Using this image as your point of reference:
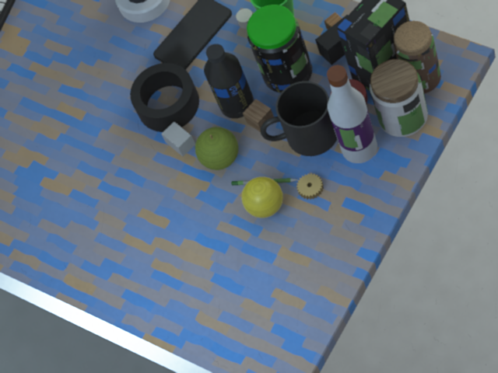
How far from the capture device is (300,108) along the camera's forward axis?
2608 millimetres

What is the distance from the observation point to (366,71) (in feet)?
8.406

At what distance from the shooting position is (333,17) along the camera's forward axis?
8.783 ft

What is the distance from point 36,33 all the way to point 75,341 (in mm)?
797

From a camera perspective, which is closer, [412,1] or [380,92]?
[380,92]

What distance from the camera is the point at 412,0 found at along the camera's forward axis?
3.688 m

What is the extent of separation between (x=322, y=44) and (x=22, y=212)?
23.09 inches

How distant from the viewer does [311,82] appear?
8.333 feet

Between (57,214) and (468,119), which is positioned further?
(468,119)

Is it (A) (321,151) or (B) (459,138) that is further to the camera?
(B) (459,138)

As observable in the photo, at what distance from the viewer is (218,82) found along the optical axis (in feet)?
8.382

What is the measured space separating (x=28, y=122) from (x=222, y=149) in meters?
0.395

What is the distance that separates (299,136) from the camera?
2530 mm

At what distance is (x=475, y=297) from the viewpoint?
329.3 cm

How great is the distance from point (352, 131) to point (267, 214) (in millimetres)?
193

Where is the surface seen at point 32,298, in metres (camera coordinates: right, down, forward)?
(-0.301, 0.155, 2.157)

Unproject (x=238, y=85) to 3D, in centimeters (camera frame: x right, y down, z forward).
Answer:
(-1.7, -16.7, 257.8)
